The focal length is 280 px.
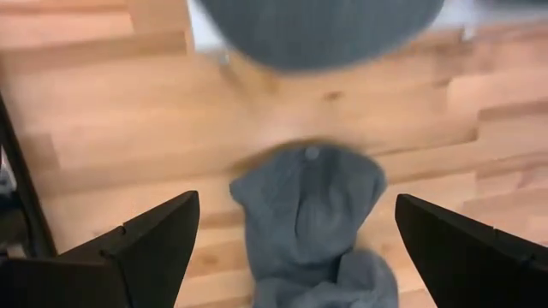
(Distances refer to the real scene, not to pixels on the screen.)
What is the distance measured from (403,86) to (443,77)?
0.068m

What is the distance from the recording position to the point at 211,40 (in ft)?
1.059

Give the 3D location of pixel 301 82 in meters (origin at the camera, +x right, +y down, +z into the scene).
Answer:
(0.033, -0.095, 0.356)

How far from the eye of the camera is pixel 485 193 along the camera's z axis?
18.07 inches

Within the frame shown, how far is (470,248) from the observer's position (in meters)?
0.071

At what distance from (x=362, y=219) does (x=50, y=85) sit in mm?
392

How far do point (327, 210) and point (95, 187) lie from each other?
0.921 feet

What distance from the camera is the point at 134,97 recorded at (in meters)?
0.317

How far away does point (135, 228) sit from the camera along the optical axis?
75 mm

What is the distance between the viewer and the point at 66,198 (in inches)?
12.65

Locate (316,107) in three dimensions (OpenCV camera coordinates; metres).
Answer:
(0.053, -0.065, 0.367)

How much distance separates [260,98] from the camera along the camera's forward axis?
34.9cm

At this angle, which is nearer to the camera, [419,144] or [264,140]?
[264,140]

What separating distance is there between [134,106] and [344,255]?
1.026 ft

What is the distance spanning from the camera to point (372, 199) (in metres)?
0.351

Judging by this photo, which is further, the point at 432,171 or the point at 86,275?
the point at 432,171

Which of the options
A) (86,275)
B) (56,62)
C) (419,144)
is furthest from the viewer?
(419,144)

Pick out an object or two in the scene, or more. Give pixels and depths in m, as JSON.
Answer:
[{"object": "crown", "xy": [312, 153], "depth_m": 0.365}]
